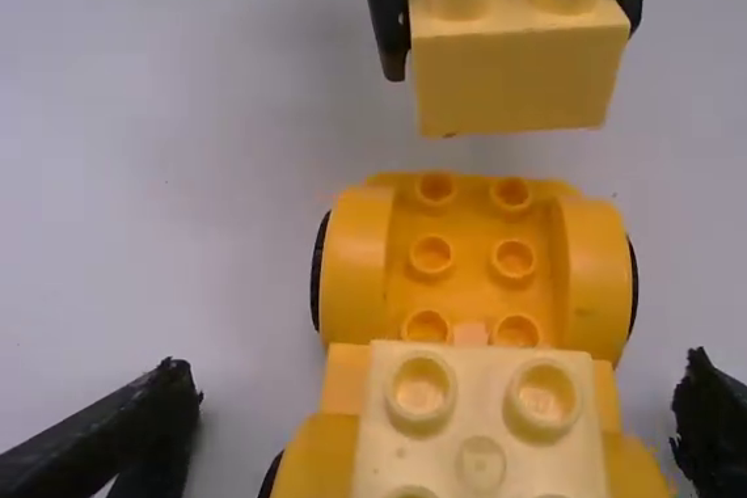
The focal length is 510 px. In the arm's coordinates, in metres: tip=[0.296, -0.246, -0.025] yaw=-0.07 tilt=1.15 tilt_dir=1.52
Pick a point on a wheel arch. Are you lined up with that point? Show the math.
Wheel arch: at (357, 266)
Where the gripper would land if lowered vertically: (433, 391)
Gap right in the image: about -0.013 m
Gap up in the image: about 0.016 m
Image right, in the arm's axes = (cos(yaw), sin(yaw)) = (cos(-0.07), sin(-0.07)) = (0.998, -0.070)
Image up, in the arm's axes = (-sin(yaw), cos(yaw)) = (0.070, 0.998)
Move = gap right * image right + gap up * image up = -0.013 * (0.998, -0.070) + 0.016 * (0.070, 0.998) = (-0.012, 0.017) m
New position = tip + move = (0.296, -0.246) + (-0.012, 0.017) = (0.284, -0.229) m
Length of the move = sqrt((-0.012)^2 + 0.017^2) = 0.021 m
Lined up (within 0.02 m)? 0.021 >= 0.02, so no
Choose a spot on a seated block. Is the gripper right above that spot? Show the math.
Seated block: at (481, 426)
Where the gripper would land if lowered vertically: (433, 391)
Gap right in the image: about 0.007 m
Gap up in the image: about -0.014 m
Image right, in the arm's axes = (cos(yaw), sin(yaw)) = (cos(-0.07), sin(-0.07)) = (0.998, -0.070)
Image up, in the arm's axes = (-sin(yaw), cos(yaw)) = (0.070, 0.998)
Move = gap right * image right + gap up * image up = 0.007 * (0.998, -0.070) + (-0.014) * (0.070, 0.998) = (0.006, -0.014) m
New position = tip + move = (0.296, -0.246) + (0.006, -0.014) = (0.302, -0.260) m
Length of the move = sqrt(0.006^2 + (-0.014)^2) = 0.015 m
Lined up (within 0.02 m)? 0.015 < 0.02, so yes
